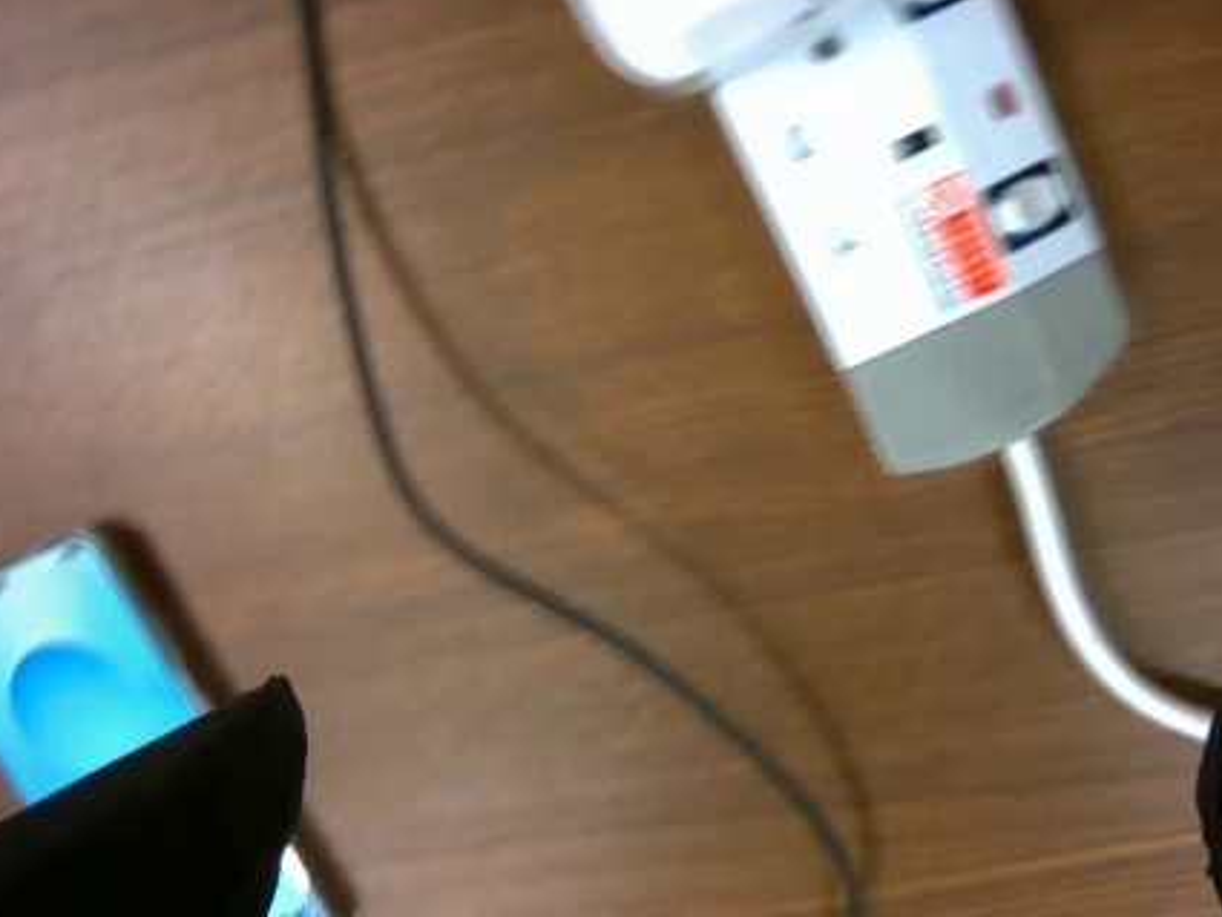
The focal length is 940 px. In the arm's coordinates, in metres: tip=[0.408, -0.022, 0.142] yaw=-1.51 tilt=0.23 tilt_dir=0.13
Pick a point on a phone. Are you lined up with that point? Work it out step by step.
Phone: at (44, 639)
Where the gripper would land: (765, 414)
Offset right in the image ≈ -0.203 m
Offset up in the image ≈ -0.066 m
Image right, in the arm's axes = (cos(yaw), sin(yaw)) = (cos(-1.51), sin(-1.51)) = (0.061, -0.998)
Image up, in the arm's axes = (-sin(yaw), cos(yaw)) = (0.998, 0.061)
Move = offset right · image right + offset up · image up = -0.203 · (0.061, -0.998) + (-0.066) · (0.998, 0.061) = (-0.078, 0.199) m
New position = tip + move = (0.408, -0.022) + (-0.078, 0.199) = (0.330, 0.177) m
Length of the move = √((-0.078)² + 0.199²) = 0.214 m
Lined up (within 0.02 m)? 0.214 ≥ 0.02, so no
